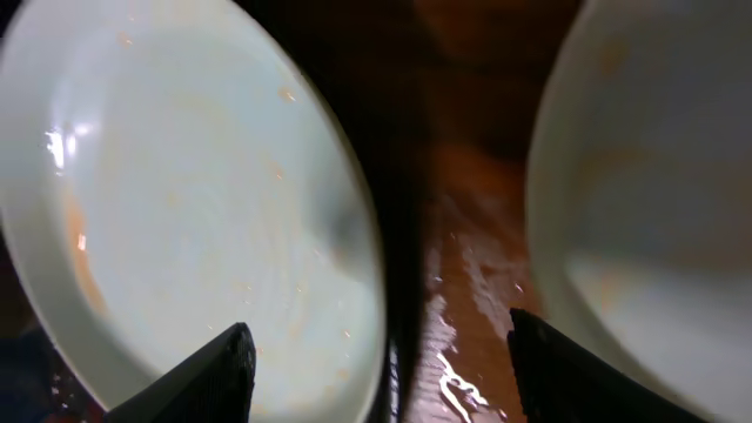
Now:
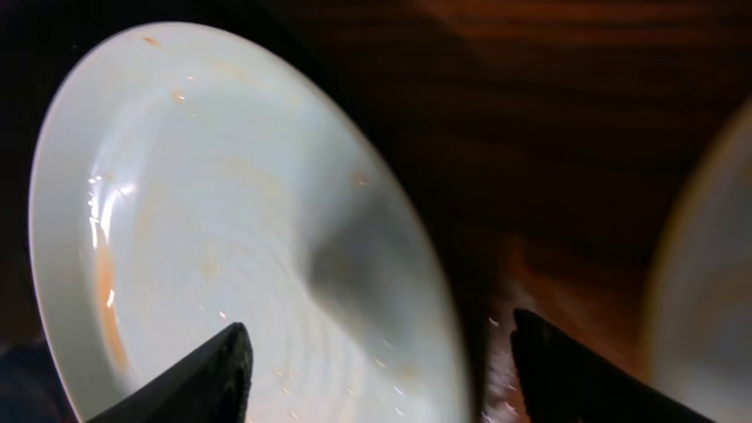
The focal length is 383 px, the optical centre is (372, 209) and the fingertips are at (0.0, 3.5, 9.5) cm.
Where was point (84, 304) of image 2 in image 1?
[57, 255]
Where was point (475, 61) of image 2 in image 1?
out of view
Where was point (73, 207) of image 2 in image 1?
[34, 155]
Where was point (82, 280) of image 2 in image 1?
[52, 227]
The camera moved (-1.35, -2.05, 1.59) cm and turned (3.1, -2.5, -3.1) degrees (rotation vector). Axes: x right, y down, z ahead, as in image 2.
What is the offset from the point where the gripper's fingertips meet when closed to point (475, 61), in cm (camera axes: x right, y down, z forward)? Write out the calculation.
Same point in image 1: out of view, so can't triangulate
Estimated depth ≈ 10.9 cm
Right of the camera = (x − centre x) × depth ÷ focal length = (475 − 372) × 10.9 ÷ 383 = 2.9 cm
Down from the camera = (y − centre y) × depth ÷ focal length = (61 − 209) × 10.9 ÷ 383 = -4.2 cm
From the fingertips = (right, down, depth) − fingertips = (2.9, -4.2, 10.9) − (0.0, 3.5, 9.5) = (2.9, -7.7, 1.4) cm
Between the fingers? no
